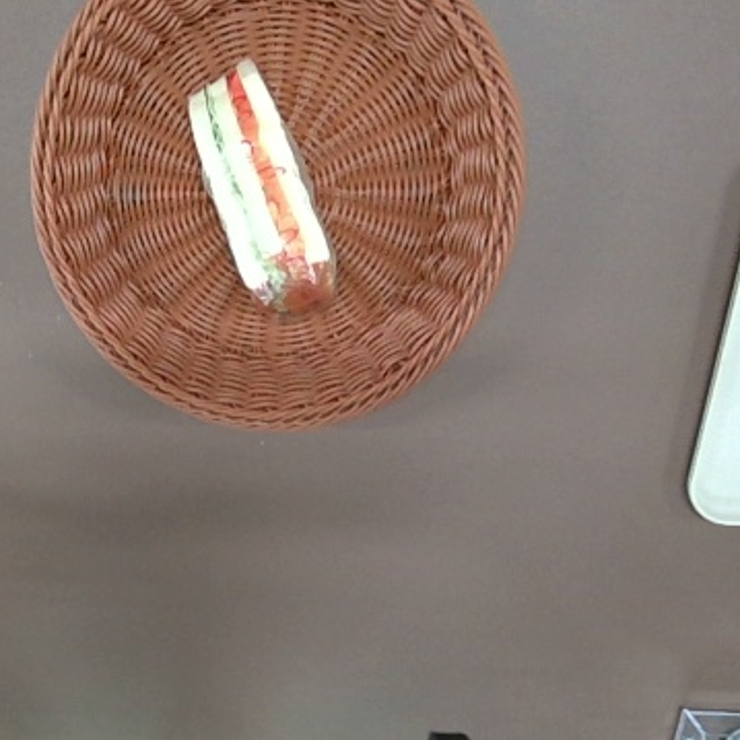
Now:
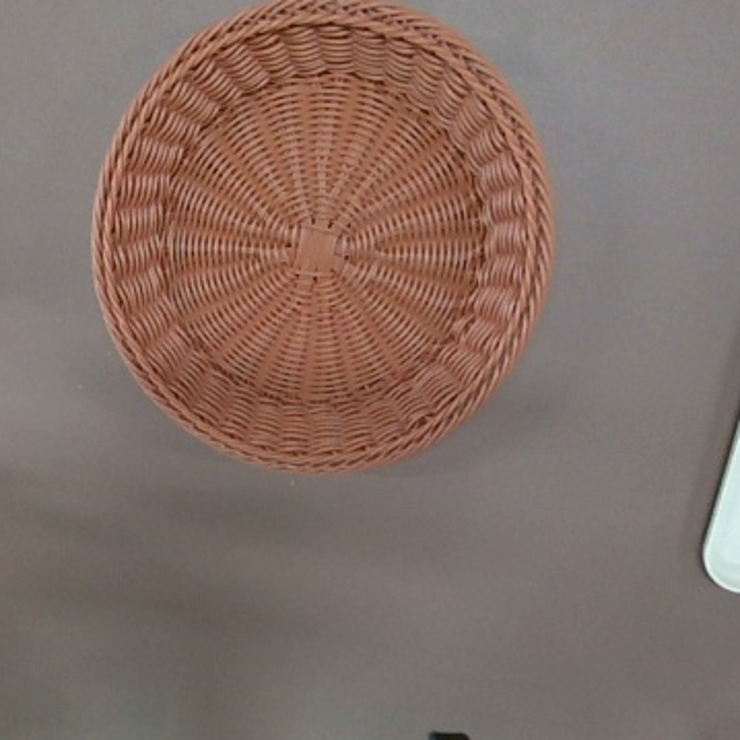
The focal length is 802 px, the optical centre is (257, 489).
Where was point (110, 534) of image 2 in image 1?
[74, 511]
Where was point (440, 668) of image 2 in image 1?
[427, 625]
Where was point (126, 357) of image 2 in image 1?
[78, 317]
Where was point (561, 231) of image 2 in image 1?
[529, 157]
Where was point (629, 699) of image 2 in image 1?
[620, 642]
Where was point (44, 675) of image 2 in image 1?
[15, 663]
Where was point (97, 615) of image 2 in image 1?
[67, 596]
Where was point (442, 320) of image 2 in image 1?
[410, 259]
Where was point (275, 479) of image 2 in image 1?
[244, 440]
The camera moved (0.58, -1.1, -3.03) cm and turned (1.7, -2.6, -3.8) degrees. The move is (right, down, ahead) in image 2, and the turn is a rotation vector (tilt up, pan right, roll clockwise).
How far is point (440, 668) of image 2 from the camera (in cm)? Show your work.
Match in image 1: (427, 625)
Lens distortion: small
Corrected for the turn = (427, 625) rotated by (-1.7, 2.6, 3.8) degrees = (456, 664)
Shift in x = 456 − 440 = 16 px
Pixels from centre = 456 − 257 = 199 px
Depth = (focal length × move right − pixels from centre × move ahead) ÷ shift = (802 × 0.58 − 199 × (-3.03)) ÷ 16 = (465.16 − (-602.97)) ÷ 16 = 1068.13 ÷ 16 = 66.8 cm
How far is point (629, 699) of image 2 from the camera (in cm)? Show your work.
Match in image 1: (620, 642)
Lens distortion: small
Corrected for the turn = (620, 642) rotated by (-1.7, 2.6, 3.8) degrees = (655, 696)
Shift in x = 655 − 629 = 26 px
Pixels from centre = 655 − 257 = 398 px
Depth = (focal length × move right − pixels from centre × move ahead) ÷ shift = (802 × 0.58 − 398 × (-3.03)) ÷ 26 = (465.16 − (-1205.94)) ÷ 26 = 1671.1 ÷ 26 = 64.3 cm
